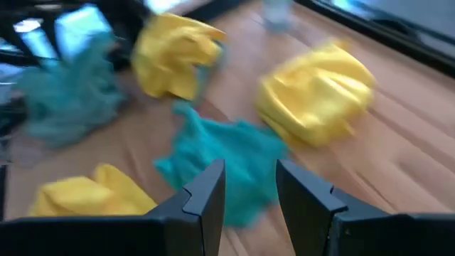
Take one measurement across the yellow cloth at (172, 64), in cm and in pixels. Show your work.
Actual size ≈ 15.6 cm
Opposite edges: (163, 93), (188, 19)
Size in the image = sqrt((188 - 163)^2 + (93 - 19)^2) = 78 px
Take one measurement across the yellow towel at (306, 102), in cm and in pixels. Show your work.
Actual size ≈ 19.1 cm
Opposite edges: (265, 121), (371, 74)
Size in the image = sqrt((371 - 265)^2 + (121 - 74)^2) = 116 px
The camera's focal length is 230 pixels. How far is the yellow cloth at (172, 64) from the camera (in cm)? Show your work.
Distance from the camera = focal length * actual size / size in the image = 230 * 15.6 / 78 = 46.0 cm
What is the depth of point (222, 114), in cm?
41.5
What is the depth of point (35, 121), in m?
0.428
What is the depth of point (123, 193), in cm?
35.1
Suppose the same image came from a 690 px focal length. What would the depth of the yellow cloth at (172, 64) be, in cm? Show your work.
Distance from the camera = focal length * actual size / size in the image = 690 * 15.6 / 78 = 138.0 cm
